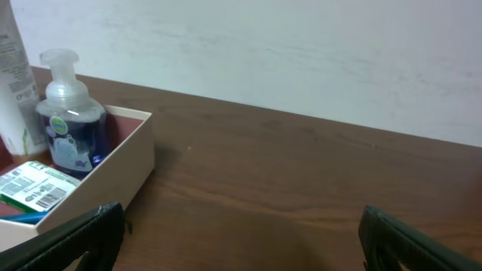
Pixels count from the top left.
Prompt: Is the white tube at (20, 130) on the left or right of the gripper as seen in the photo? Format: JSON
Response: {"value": "left"}

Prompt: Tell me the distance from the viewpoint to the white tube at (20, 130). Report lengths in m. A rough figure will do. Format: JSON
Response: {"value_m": 0.30}

